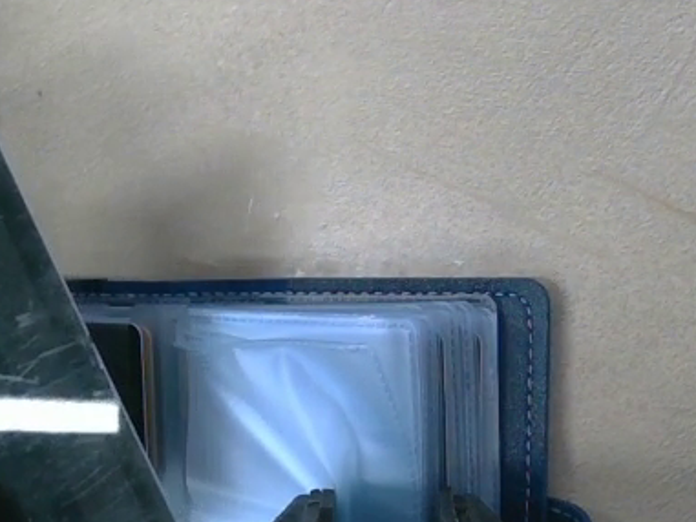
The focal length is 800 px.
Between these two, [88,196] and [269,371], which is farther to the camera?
[88,196]

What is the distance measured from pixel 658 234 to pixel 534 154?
0.03 m

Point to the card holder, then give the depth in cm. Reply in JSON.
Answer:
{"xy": [525, 417], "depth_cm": 15.1}

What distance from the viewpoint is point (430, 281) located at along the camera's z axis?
6.36 inches

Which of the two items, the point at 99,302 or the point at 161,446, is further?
the point at 99,302

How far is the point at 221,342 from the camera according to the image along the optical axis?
0.16 meters

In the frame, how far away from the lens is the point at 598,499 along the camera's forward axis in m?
0.15

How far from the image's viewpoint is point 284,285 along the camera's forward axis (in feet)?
0.58

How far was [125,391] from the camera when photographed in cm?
17.0

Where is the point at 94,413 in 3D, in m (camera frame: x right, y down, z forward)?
(-0.049, 0.029, 0.154)

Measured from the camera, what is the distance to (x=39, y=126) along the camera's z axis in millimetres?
209

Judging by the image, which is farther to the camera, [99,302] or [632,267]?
[99,302]

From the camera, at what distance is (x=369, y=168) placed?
0.17m

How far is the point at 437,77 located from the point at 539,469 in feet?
0.26

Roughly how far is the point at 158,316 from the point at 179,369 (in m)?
0.01

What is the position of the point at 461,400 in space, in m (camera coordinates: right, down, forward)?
(0.021, 0.025, 0.142)

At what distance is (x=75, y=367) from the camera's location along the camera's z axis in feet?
0.50
